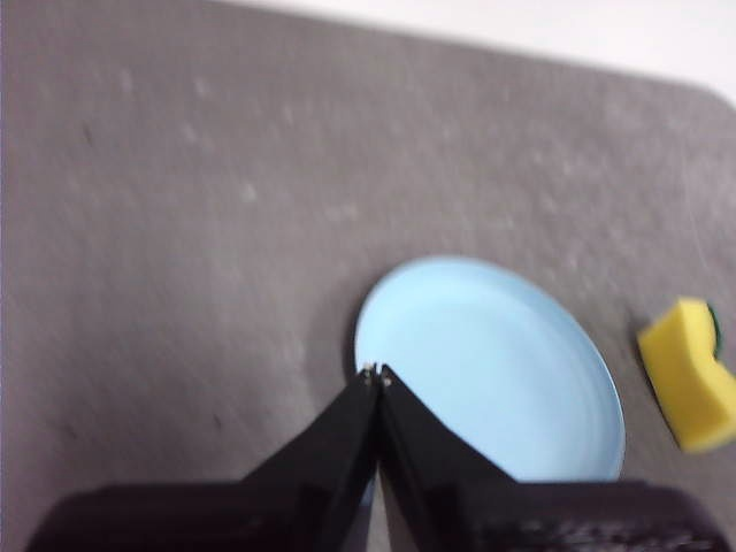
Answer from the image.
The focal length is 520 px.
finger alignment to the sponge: 0.249 m right, 0.153 m down
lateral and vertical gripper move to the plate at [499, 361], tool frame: 0.095 m right, 0.132 m down
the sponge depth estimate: 0.412 m
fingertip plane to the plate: 0.241 m
